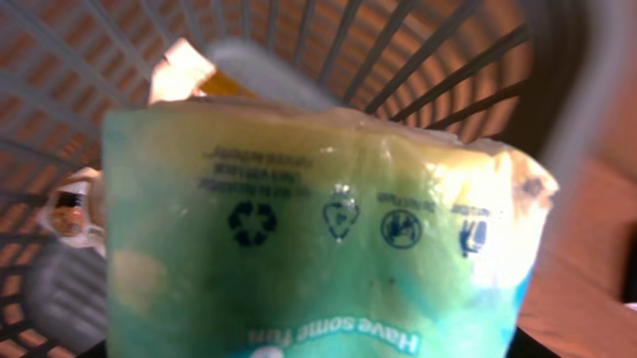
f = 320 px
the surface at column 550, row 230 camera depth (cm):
44
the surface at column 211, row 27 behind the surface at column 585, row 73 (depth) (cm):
19
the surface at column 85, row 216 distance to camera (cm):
28
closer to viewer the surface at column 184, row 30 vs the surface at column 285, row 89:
surface at column 184, row 30
